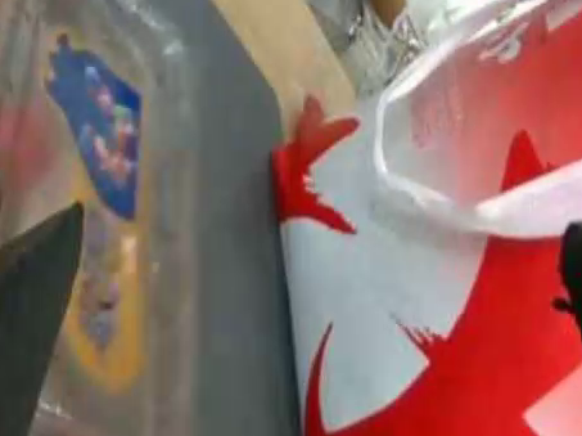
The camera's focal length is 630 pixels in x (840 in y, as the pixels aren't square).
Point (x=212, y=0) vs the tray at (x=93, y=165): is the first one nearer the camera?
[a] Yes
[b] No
b
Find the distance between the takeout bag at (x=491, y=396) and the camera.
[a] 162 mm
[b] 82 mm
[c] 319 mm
c
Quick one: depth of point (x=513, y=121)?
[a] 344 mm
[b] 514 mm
a
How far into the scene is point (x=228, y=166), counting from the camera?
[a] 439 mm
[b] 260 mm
a
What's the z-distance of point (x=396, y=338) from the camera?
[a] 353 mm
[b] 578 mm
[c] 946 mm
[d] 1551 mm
a
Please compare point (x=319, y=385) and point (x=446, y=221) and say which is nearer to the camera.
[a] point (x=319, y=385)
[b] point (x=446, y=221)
b
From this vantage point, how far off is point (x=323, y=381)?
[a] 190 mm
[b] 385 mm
b
